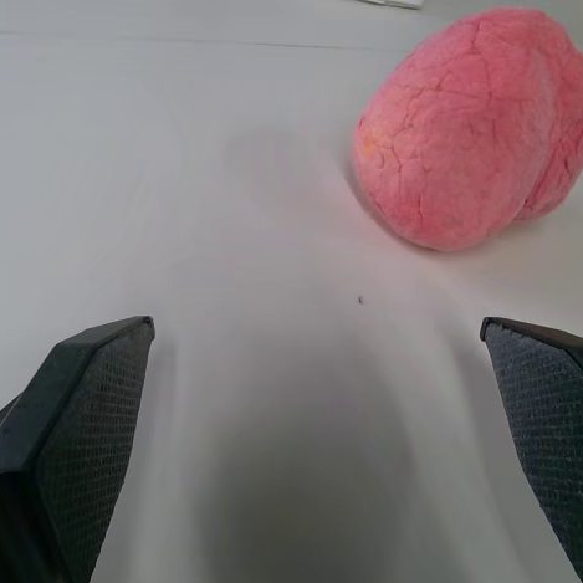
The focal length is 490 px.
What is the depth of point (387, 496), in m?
0.101
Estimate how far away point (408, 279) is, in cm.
14.5
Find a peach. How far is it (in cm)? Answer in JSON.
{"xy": [480, 127], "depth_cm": 12.6}
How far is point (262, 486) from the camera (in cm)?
10.0
